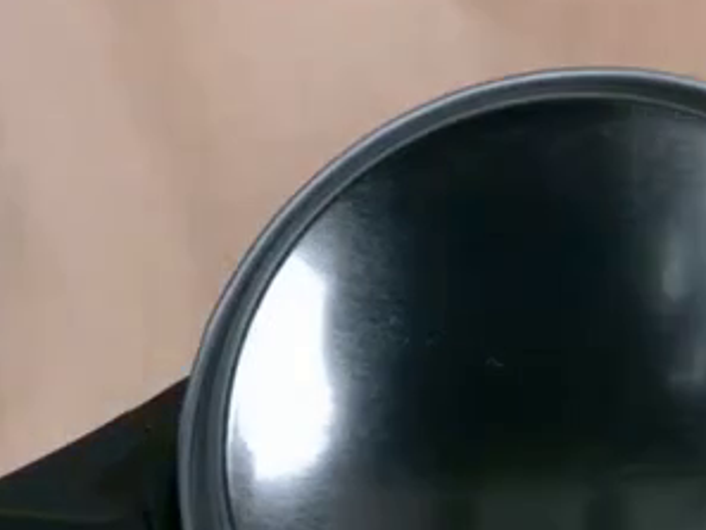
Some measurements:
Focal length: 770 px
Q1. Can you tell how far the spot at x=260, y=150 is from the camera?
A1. ~19.3 cm

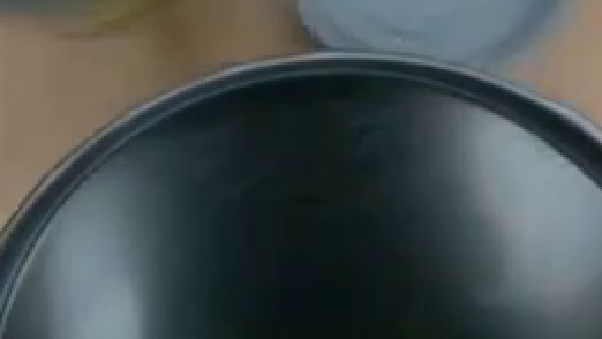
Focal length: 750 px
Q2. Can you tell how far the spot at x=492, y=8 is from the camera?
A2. ~17.3 cm

